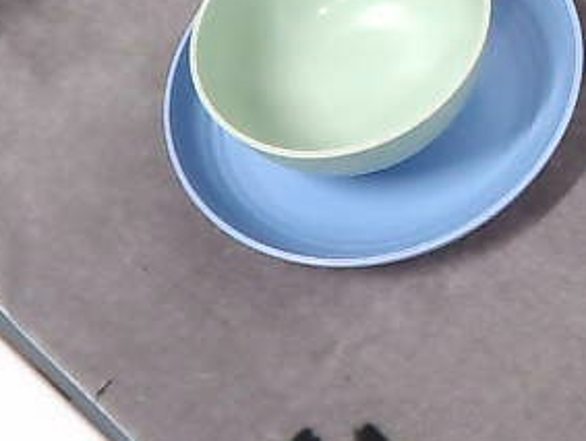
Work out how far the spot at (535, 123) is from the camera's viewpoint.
approx. 416 mm
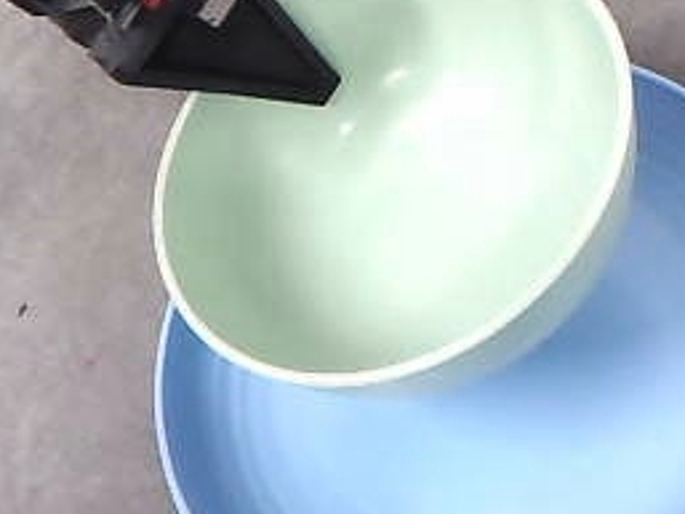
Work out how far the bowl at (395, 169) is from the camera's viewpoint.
approx. 374 mm
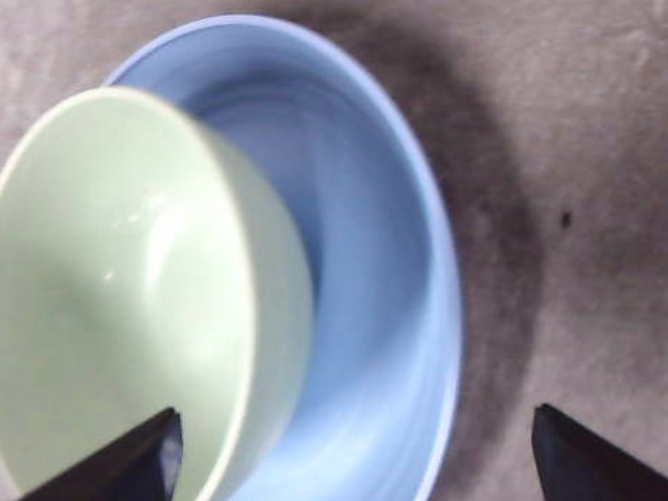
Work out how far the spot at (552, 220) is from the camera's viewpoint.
approx. 173 mm
